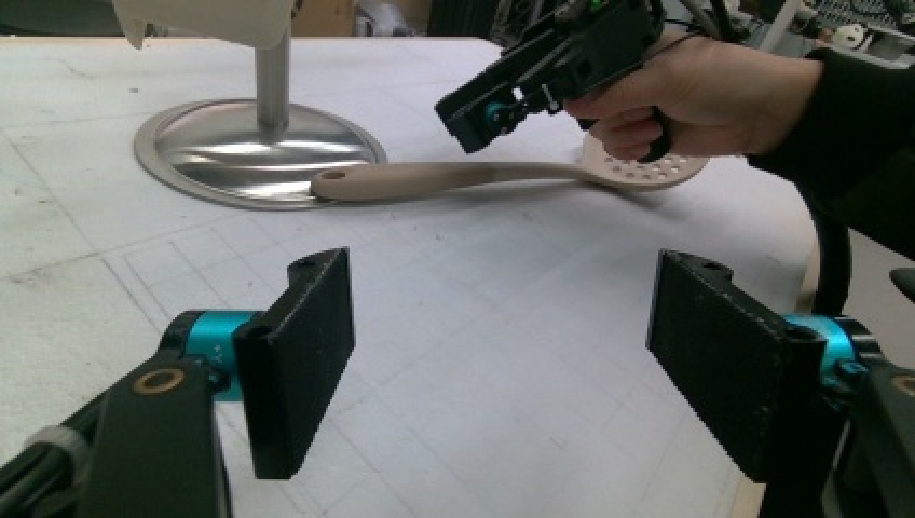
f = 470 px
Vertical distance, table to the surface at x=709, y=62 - 4.6 in.
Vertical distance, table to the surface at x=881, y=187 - 3.3 in.
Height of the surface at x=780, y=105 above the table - 4.2 in.
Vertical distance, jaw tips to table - 3.2 in.
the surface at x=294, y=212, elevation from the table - 0.0 in.
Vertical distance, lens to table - 5.9 in.
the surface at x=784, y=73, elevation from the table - 4.8 in.
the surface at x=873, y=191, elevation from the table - 3.2 in.
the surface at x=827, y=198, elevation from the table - 2.6 in.
